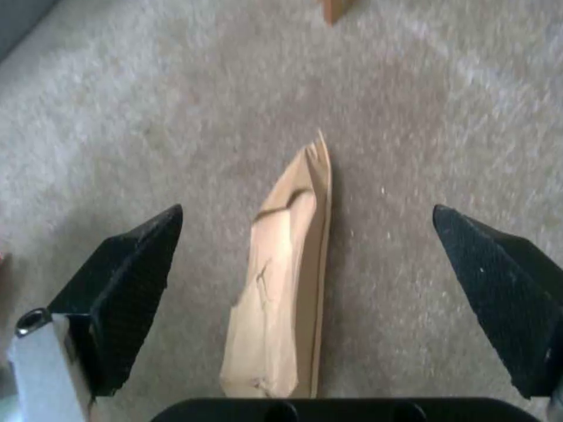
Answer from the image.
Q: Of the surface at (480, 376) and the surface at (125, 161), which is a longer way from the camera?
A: The surface at (125, 161) is more distant.
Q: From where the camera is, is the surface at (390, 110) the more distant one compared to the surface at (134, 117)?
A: Nope
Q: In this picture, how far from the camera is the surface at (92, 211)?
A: Maybe 34.4cm.
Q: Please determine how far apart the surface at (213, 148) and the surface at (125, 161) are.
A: My estimate is 11.8cm.
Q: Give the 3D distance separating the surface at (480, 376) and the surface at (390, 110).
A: About 20.1cm apart.
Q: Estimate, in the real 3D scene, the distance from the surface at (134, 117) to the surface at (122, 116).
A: About 1.8cm apart.
